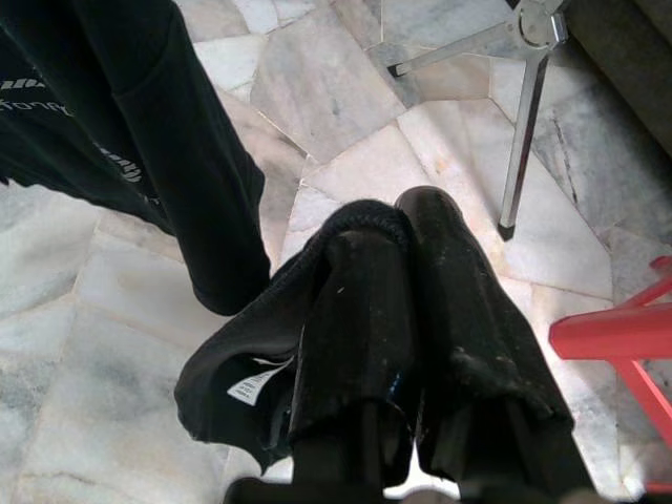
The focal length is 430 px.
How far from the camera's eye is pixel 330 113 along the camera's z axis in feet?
2.83

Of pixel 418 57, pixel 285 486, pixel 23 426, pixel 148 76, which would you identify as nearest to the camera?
pixel 285 486

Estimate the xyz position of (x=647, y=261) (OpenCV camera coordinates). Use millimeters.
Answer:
(630, 31, 859)

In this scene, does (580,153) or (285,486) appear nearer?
(285,486)

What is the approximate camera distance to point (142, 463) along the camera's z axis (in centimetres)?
62.4

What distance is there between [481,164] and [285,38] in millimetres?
494

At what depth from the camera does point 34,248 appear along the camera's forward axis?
700 millimetres

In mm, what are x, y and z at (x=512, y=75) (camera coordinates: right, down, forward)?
(401, -391, 965)

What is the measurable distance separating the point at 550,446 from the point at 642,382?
2.436ft

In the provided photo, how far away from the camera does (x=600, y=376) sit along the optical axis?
2.534 feet

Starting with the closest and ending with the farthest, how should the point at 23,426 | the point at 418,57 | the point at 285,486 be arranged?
the point at 285,486
the point at 23,426
the point at 418,57

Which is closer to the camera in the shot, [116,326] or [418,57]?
[116,326]

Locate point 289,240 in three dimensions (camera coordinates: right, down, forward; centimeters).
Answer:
(-8.5, -1.0, 76.4)

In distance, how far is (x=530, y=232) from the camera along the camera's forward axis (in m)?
0.84

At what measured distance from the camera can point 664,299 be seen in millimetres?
748

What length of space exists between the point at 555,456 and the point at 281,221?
0.72m

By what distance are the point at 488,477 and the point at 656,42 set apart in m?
1.00

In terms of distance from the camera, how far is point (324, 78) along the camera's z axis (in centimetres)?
88.9

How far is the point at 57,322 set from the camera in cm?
66.8

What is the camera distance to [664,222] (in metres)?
0.89

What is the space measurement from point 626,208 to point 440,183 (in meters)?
0.41

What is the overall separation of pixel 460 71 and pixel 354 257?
1.00 metres

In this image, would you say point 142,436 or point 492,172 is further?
point 492,172
